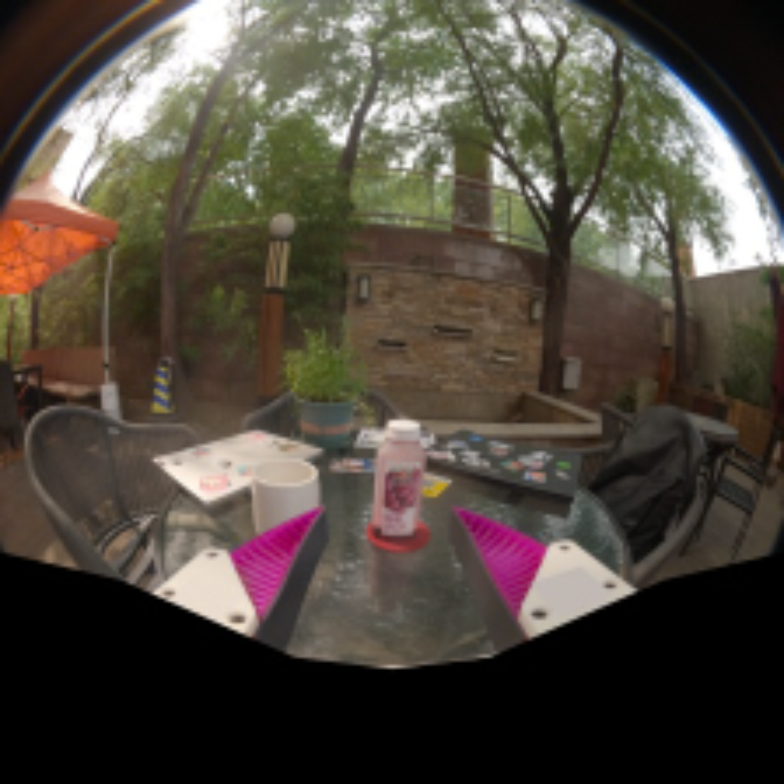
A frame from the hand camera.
<question>Width of the bottle please. Tell me briefly.</question>
<answer>0.056 m wide.</answer>
<question>Between the potted plant at <323, 379> and the white cup, which is nearer the lens? Answer in a sentence.</question>
<answer>The closer one is the white cup.</answer>
<question>Please tell me the depth of the bottle as seen from the camera. Tell me briefly.</question>
<answer>Looks like 0.362 m.</answer>
